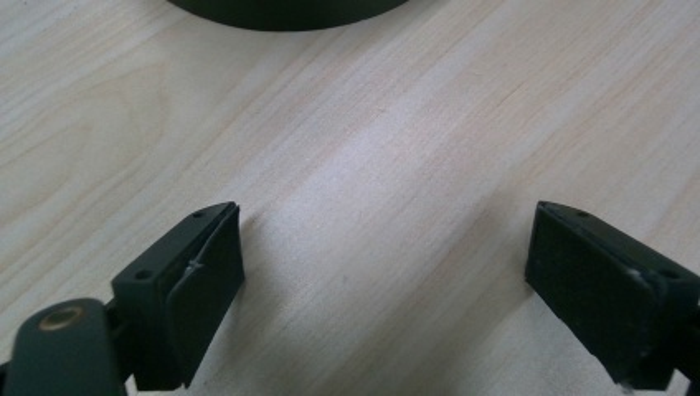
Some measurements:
What is the depth value of point <608, 320>? Answer in a sentence.
Answer: The depth is 6.7 centimetres.
From this vantage point, how far off is point <172, 170>? Tell me briefly.
Answer: Estimated at 10.9 centimetres.
What's the range from the camera to point <172, 180>? Tell me briefly.
Answer: Roughly 10.8 centimetres.
Is point <207, 109> or is point <666, 312> the farther one from the camera? Answer in a sentence.
Answer: Point <207, 109> is the more distant one.
